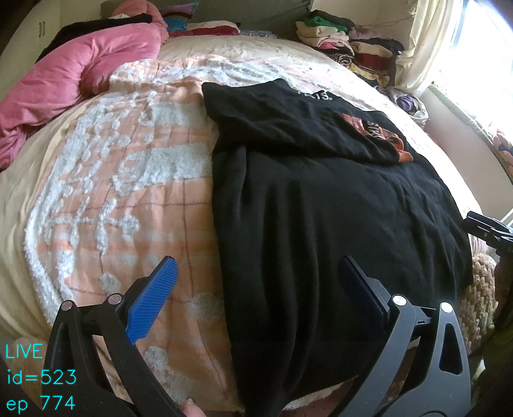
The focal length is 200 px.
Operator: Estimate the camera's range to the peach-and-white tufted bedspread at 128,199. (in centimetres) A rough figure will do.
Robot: 15
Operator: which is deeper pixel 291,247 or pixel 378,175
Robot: pixel 378,175
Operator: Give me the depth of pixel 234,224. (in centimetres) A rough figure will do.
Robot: 13
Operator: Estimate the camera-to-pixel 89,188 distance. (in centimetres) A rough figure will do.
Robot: 15
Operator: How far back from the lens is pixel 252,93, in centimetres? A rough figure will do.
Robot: 27
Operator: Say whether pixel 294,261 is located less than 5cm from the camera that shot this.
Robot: no
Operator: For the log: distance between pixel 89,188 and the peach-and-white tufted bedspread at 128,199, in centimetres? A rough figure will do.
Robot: 6
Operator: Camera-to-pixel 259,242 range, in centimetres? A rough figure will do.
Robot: 13
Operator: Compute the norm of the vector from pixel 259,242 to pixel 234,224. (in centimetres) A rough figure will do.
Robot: 2
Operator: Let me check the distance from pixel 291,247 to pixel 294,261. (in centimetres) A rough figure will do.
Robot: 1
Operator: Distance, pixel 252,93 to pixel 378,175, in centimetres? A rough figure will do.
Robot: 21
